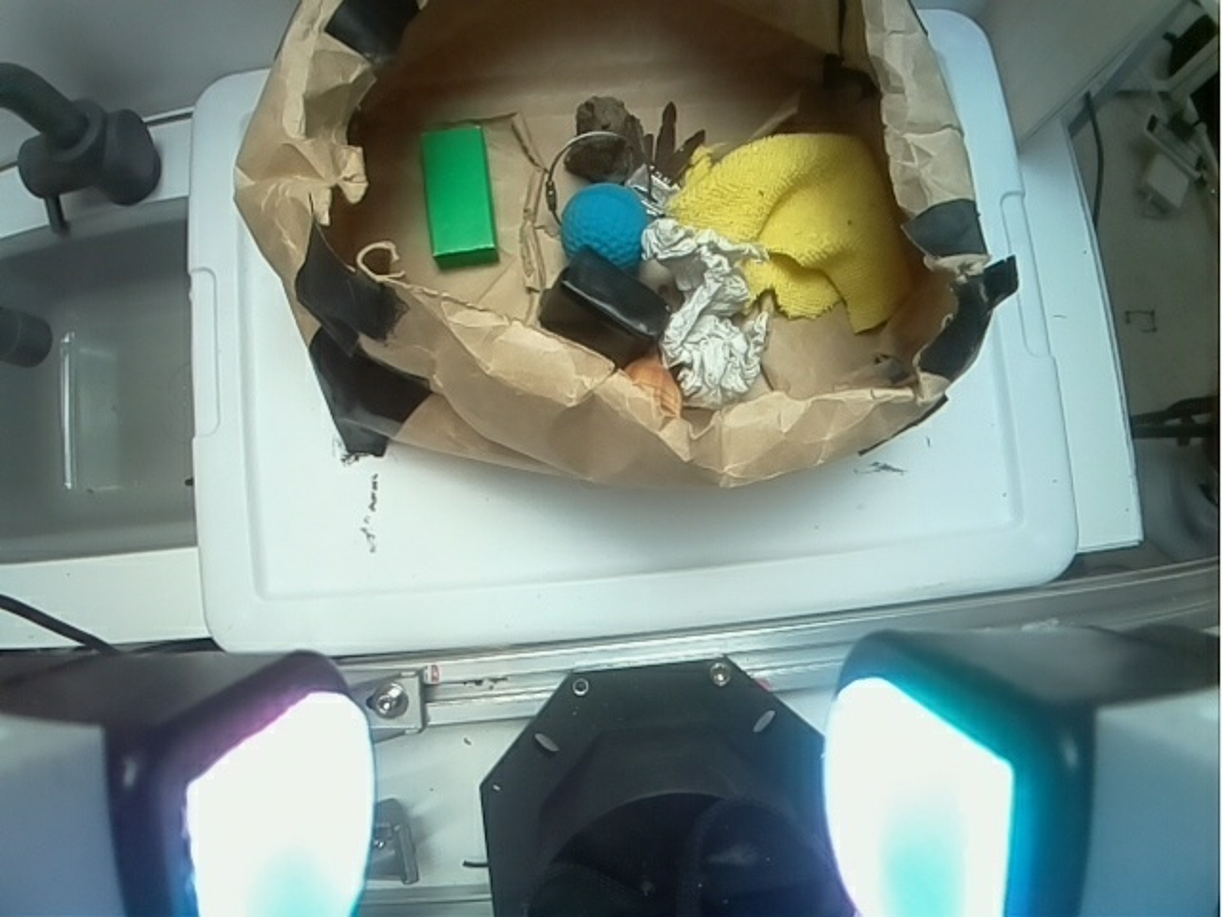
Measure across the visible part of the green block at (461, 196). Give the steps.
True size ≈ 3.2 cm
Edges: (426, 200), (491, 193)
Size in the image = √((491 - 426)² + (200 - 193)²) = 65 px
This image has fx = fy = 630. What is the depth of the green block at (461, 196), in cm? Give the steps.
Depth = focal length × true size / size in the image = 630 × 3.2 / 65 = 31.0 cm
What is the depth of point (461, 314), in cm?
20.4
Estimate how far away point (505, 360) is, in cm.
20.2
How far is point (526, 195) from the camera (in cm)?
30.8
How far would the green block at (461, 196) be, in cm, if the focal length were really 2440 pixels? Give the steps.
Depth = focal length × true size / size in the image = 2440 × 3.2 / 65 = 120.1 cm
